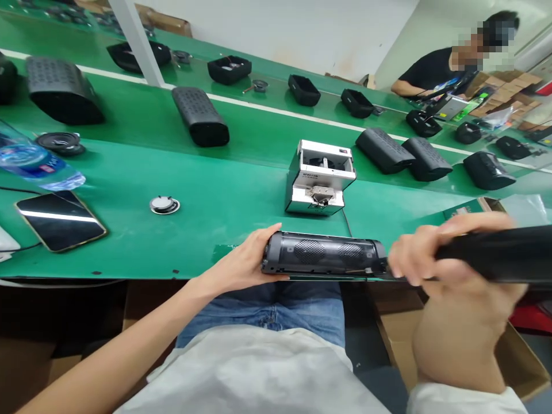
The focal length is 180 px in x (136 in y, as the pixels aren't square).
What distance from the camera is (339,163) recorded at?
0.42m

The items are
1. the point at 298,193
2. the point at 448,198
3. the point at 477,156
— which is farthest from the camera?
the point at 477,156

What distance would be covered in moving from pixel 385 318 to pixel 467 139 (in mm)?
1382

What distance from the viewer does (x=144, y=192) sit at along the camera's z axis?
452mm

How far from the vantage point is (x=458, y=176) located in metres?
0.77

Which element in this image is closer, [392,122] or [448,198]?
[448,198]

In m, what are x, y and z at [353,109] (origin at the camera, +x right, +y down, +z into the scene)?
(0.381, -0.635, 0.838)

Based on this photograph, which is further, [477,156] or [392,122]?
[392,122]

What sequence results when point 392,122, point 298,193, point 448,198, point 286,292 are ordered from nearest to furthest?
point 298,193 < point 286,292 < point 448,198 < point 392,122

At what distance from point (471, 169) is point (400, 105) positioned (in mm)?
998

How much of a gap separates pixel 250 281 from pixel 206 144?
48.5cm

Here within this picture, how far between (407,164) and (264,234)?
61.1 centimetres

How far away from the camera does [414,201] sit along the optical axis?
0.59m

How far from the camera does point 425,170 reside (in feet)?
1.98

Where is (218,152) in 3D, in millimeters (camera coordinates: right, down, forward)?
(-163, -214, 562)

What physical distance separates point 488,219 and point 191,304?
0.38 metres

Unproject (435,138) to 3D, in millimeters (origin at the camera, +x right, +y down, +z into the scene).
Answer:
(1217, -695, 1215)

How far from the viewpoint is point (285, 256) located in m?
0.30

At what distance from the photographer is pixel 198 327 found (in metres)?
0.41

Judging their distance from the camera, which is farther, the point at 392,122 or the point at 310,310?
the point at 392,122

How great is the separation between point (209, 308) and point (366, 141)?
828 millimetres

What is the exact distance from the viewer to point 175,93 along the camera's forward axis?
54.5 centimetres

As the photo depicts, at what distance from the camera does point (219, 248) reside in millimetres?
390
